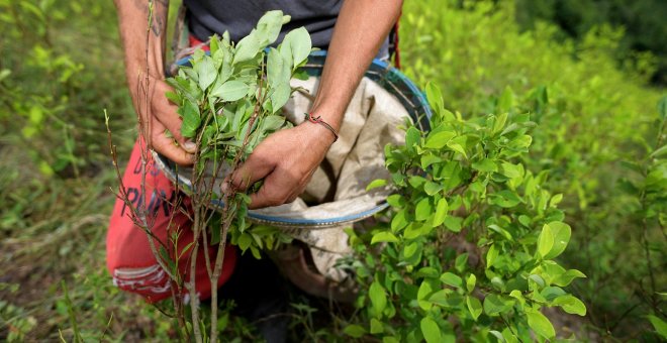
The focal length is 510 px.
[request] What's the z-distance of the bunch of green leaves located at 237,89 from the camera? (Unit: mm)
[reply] 611 mm.
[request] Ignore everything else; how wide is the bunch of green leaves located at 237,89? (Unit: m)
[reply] Somewhere near 0.15 m.
